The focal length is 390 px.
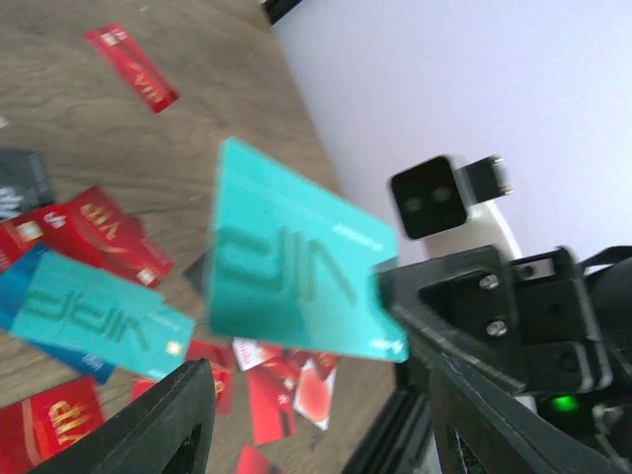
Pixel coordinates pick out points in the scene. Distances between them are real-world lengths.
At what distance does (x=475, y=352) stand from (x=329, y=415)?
304 mm

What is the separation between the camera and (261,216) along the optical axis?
10.7cm

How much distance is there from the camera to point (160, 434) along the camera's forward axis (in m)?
0.07

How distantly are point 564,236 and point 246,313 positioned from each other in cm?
60.9

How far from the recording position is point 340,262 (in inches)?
4.96

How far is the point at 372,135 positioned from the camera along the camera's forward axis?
2.243 feet

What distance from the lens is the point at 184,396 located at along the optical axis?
78 millimetres

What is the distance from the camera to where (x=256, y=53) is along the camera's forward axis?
23.55 inches

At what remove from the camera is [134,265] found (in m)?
0.29

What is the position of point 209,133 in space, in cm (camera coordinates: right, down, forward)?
(-12.2, -11.8, 42.9)

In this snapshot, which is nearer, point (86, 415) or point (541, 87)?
point (86, 415)

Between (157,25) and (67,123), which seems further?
(157,25)

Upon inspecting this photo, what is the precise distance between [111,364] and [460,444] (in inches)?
9.39

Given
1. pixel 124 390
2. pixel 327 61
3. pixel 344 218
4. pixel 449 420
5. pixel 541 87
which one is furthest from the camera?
pixel 327 61

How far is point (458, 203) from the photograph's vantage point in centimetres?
21.1

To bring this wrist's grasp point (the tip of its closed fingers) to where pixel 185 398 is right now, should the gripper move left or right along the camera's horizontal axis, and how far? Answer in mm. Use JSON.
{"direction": "left", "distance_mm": 28}

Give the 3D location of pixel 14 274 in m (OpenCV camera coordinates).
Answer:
(-0.179, 0.020, 0.223)

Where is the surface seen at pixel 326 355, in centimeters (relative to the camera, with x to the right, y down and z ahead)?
(0.7, 13.3, 44.8)

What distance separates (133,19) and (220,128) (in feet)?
0.45

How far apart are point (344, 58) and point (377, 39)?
67 millimetres

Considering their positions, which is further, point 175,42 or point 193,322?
point 175,42

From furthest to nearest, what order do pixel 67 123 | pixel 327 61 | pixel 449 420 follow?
pixel 327 61 → pixel 67 123 → pixel 449 420

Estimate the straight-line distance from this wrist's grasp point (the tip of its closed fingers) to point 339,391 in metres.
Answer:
0.38

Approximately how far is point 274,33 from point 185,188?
17.90 inches

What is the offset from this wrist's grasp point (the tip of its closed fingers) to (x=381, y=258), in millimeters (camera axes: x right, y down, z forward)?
(22, -28, 49)

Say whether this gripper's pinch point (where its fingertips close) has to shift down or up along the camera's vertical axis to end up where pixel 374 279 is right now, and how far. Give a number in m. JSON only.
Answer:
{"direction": "up", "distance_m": 0.020}

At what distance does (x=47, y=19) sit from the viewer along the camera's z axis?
1.020 feet
